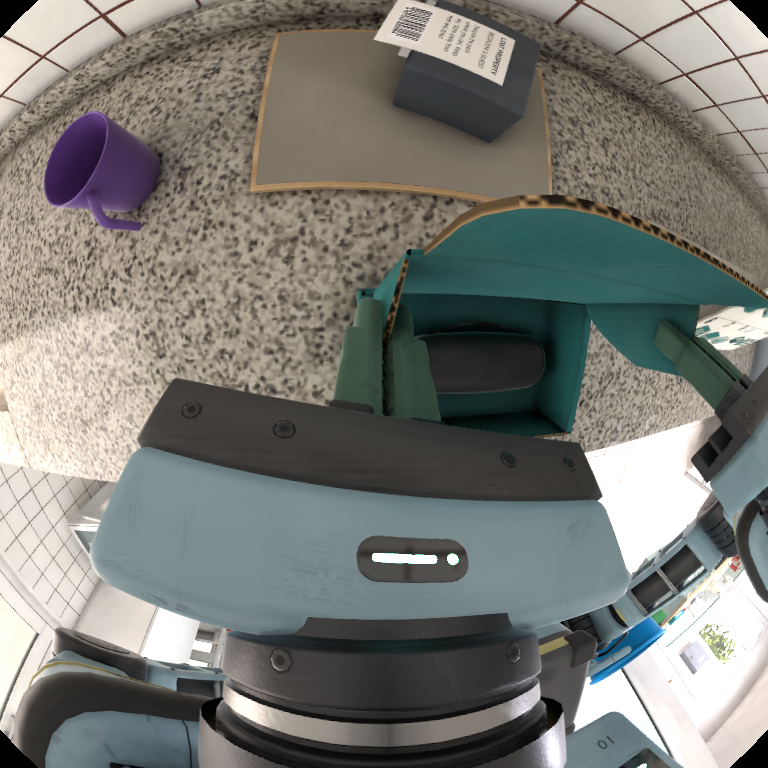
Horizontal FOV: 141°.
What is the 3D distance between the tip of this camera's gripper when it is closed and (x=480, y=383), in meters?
0.18

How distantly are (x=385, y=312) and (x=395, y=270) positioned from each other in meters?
0.02

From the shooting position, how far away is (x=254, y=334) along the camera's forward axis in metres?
0.30

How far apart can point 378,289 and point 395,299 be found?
8.1 cm

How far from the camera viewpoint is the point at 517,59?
5.95 inches

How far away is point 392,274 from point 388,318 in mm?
24

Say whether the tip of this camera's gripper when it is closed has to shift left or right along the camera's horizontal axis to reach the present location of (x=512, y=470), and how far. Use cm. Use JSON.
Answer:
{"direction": "right", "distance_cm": 3.1}

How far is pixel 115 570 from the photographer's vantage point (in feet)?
0.09

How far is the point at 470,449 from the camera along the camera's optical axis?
0.07m

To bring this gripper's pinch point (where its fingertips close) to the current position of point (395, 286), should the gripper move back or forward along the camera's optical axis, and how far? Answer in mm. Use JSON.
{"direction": "back", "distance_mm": 40}

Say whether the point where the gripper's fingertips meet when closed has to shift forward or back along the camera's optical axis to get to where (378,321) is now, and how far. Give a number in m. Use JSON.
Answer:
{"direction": "back", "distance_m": 0.023}

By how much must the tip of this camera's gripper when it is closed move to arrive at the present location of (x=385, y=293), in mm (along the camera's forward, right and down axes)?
(-11, 2, -10)

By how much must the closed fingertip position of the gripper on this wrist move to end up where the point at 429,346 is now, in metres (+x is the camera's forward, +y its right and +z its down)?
(0.135, 0.043, -0.003)

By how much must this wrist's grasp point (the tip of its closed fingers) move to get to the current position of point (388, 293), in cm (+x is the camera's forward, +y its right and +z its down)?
(-2.3, 0.3, -0.6)

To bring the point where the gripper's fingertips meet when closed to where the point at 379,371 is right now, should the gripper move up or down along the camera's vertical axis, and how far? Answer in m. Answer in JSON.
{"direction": "down", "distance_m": 0.028}

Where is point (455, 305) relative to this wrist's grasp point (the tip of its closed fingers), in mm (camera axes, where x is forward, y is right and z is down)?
(159, 75, -49)

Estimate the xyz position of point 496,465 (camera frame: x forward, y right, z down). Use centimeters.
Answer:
(6.5, 2.5, 1.8)

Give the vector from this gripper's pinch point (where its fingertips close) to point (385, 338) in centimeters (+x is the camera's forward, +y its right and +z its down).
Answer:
(-3.0, 0.2, 1.4)

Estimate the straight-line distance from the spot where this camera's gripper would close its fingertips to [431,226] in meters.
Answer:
0.19

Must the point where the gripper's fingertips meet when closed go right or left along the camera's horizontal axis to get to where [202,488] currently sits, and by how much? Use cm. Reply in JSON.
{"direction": "left", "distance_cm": 2.9}
